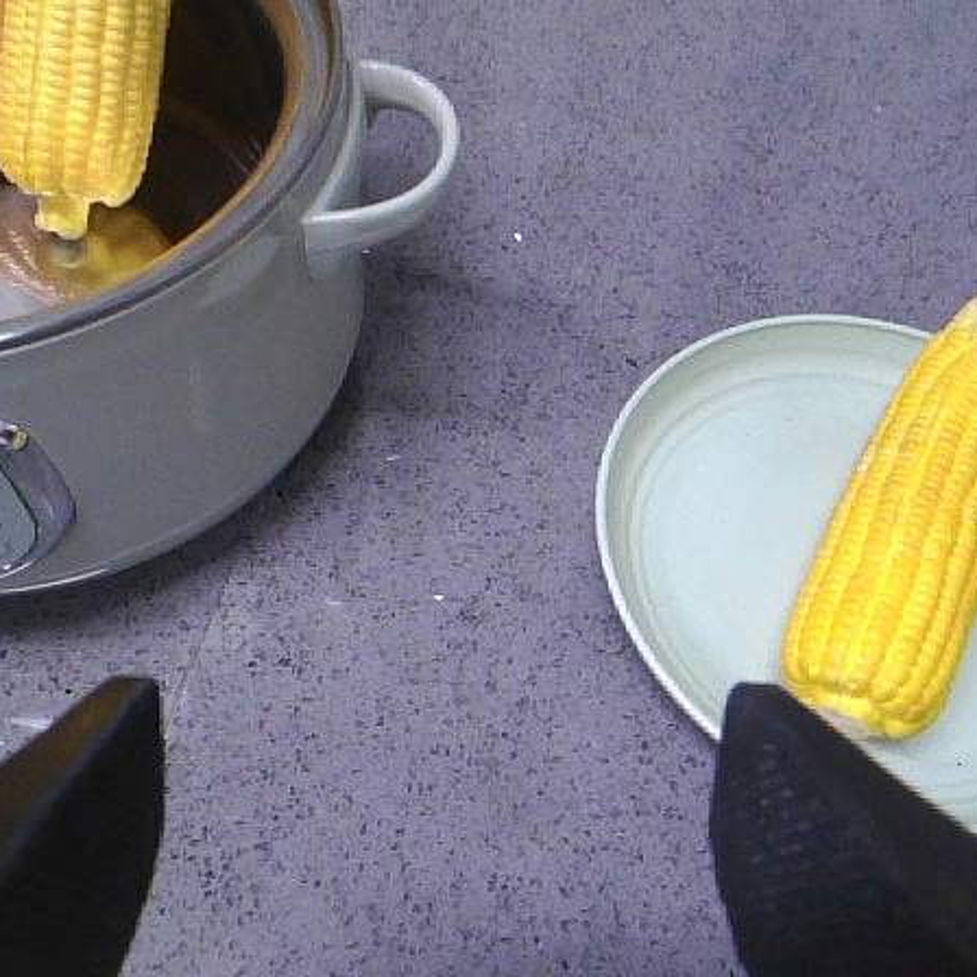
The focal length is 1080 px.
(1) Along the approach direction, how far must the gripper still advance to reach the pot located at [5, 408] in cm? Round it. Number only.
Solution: 16
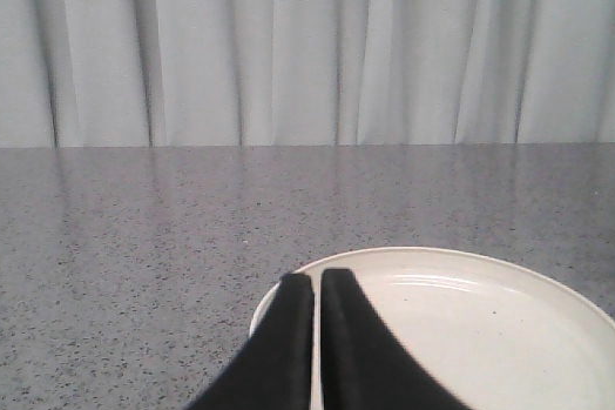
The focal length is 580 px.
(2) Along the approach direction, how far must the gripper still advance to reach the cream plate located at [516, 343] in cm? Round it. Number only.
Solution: 16
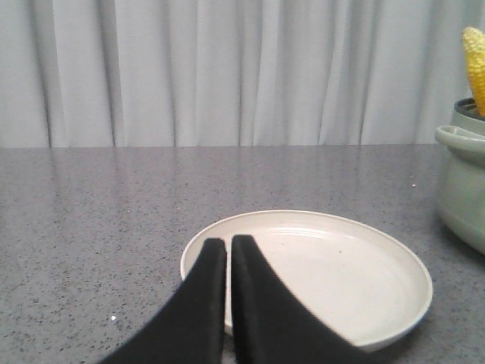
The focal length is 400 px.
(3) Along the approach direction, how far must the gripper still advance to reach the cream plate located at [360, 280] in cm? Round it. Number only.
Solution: 17
